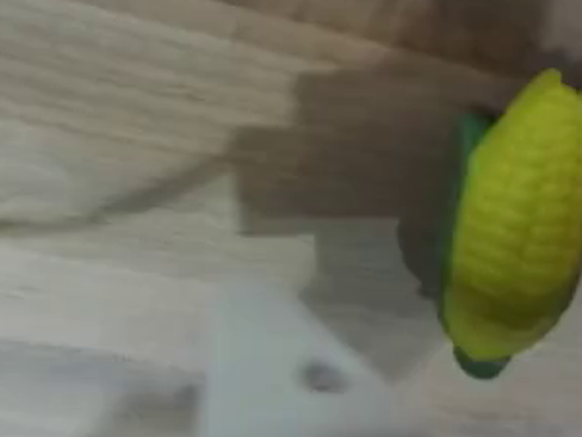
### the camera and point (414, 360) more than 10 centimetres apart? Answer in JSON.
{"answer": true}

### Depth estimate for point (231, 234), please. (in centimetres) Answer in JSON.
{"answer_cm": 18.8}

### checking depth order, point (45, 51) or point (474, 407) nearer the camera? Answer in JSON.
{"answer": "point (45, 51)"}

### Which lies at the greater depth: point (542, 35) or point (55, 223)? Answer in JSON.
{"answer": "point (55, 223)"}

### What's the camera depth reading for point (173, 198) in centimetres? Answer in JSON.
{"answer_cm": 18.1}

